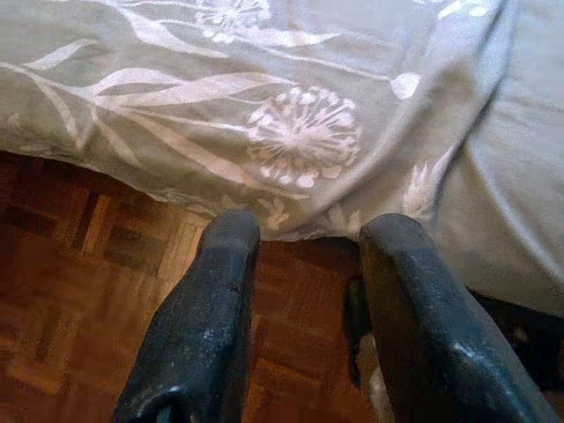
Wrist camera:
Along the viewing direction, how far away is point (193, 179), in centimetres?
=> approx. 31.1 centimetres
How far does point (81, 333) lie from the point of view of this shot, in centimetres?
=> approx. 73.5 centimetres
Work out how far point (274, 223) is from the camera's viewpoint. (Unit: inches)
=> approx. 12.7 inches
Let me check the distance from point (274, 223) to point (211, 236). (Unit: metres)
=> approx. 0.240 metres
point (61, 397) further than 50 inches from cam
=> no
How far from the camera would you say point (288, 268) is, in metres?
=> approx. 0.676 metres
